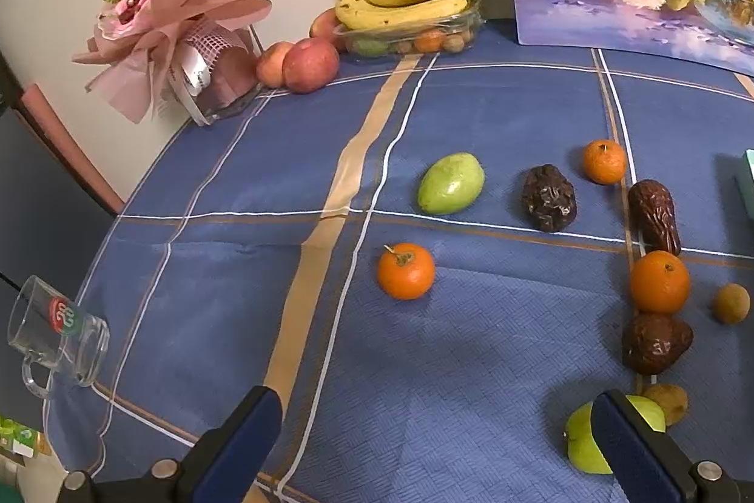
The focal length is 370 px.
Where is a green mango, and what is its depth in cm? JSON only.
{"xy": [452, 182], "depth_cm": 24.5}
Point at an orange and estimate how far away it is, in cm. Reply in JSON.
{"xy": [657, 278], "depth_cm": 18.0}
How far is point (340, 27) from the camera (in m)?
0.393
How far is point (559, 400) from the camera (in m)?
0.187
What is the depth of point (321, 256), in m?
0.270
